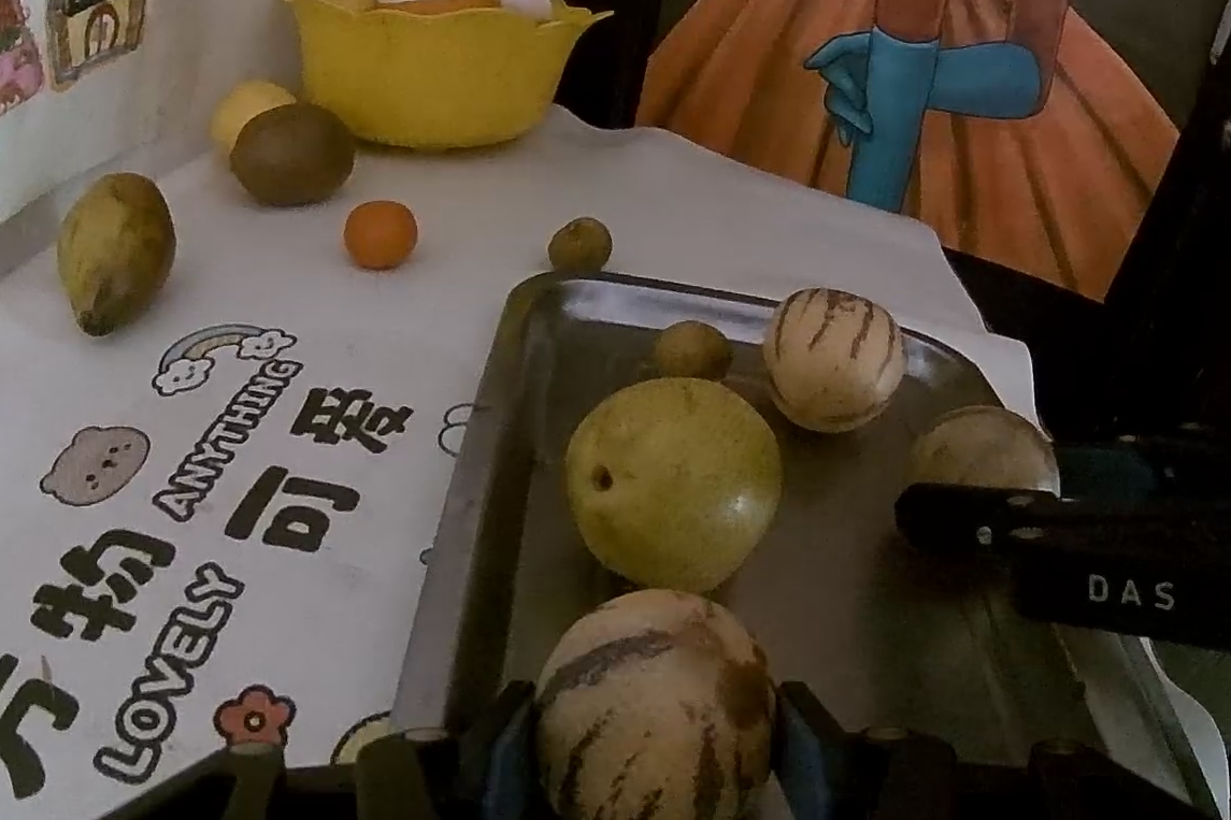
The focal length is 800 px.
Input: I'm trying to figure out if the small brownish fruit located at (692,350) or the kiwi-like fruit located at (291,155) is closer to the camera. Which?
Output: small brownish fruit
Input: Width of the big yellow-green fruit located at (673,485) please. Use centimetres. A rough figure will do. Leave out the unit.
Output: 5
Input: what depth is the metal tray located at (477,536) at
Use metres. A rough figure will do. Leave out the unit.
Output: 0.19
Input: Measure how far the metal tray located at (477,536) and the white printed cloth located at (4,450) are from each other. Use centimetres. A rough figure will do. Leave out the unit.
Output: 16
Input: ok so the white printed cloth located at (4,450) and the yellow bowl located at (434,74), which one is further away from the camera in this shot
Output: yellow bowl
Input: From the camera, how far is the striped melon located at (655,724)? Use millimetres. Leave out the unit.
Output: 128
